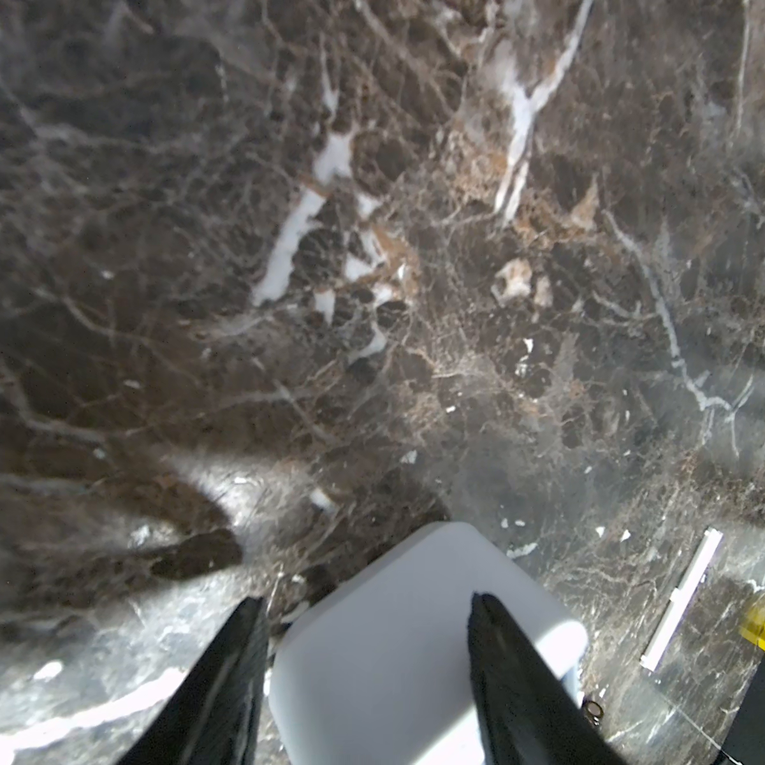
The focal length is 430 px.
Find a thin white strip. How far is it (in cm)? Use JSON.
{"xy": [680, 598], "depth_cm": 28.0}
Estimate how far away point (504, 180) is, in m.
0.118
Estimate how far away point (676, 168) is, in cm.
15.9
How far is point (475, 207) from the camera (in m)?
0.116
